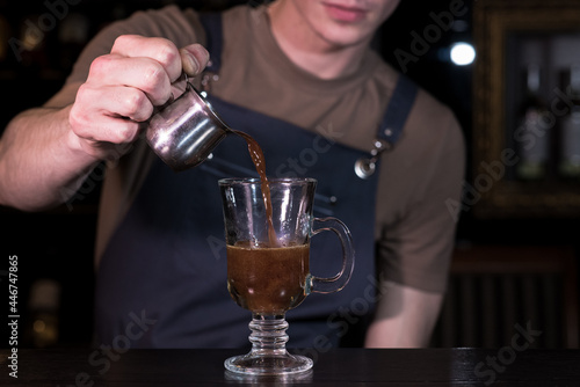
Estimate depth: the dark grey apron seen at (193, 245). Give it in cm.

Around 129.1 cm.

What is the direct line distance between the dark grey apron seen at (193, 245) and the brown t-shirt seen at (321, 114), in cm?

Approximately 20.4 cm.

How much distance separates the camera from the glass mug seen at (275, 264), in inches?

Its depth is about 39.5 in.

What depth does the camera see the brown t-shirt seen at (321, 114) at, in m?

Somewhere near 1.345 m.

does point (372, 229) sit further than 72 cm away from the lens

yes

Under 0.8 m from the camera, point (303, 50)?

no

